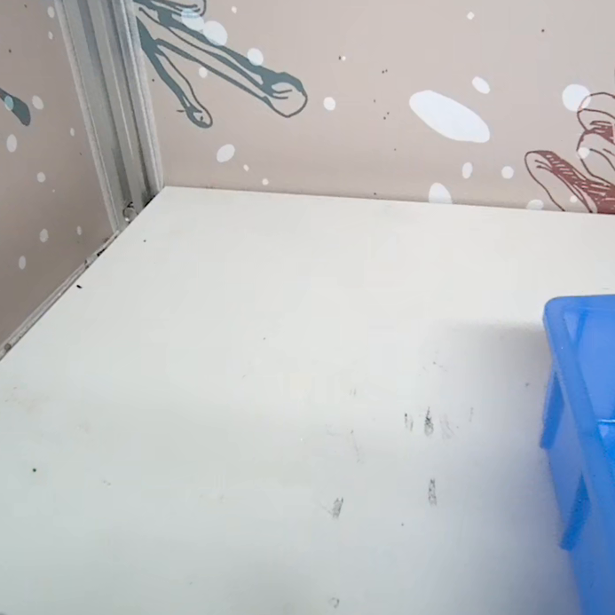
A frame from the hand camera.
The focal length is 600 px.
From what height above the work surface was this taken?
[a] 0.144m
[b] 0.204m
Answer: [b] 0.204m
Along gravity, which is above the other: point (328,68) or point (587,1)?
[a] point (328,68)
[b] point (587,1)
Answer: [b] point (587,1)
